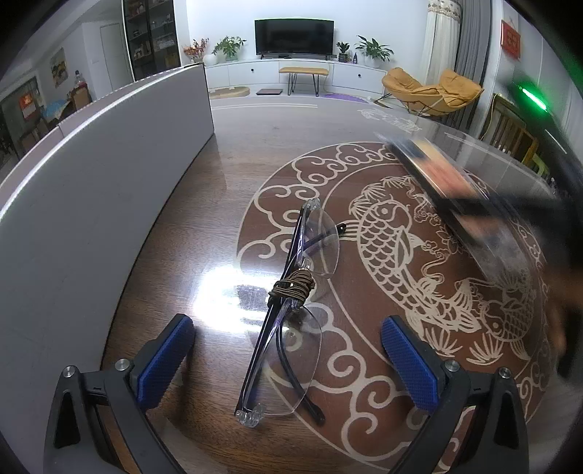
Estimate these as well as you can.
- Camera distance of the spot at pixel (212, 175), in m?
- approx. 0.190 metres
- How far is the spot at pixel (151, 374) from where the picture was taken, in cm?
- approx. 6.1 centimetres
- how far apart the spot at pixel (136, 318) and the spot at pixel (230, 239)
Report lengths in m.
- approx. 0.080 metres
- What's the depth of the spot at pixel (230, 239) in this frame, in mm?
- approx. 144 millimetres
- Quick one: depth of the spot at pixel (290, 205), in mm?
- approx. 163 millimetres
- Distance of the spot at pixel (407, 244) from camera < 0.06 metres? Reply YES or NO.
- NO
